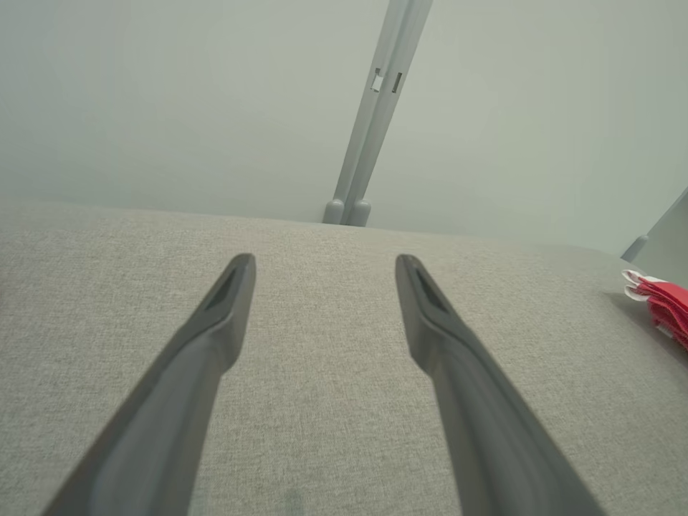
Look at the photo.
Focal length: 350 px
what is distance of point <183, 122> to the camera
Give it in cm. Roughly 52 cm.
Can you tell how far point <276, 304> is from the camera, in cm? It's roughly 26 cm from the lens.
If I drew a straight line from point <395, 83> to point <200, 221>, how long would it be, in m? The distance is about 0.42 m.
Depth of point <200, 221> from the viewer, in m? Depth: 0.34 m.
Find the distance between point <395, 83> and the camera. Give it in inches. Roughly 23 in.
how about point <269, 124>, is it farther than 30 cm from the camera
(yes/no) yes
